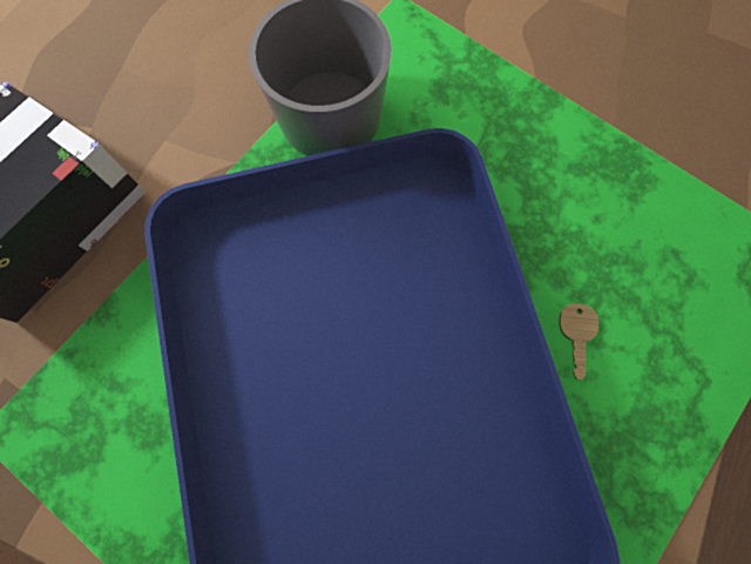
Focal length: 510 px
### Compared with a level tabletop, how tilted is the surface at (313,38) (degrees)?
85

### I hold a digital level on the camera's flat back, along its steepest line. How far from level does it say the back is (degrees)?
16

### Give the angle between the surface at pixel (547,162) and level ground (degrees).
0

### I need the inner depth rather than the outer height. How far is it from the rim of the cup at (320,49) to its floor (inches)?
2.6

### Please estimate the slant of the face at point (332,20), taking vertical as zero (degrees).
5

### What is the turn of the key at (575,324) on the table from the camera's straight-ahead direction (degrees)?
7

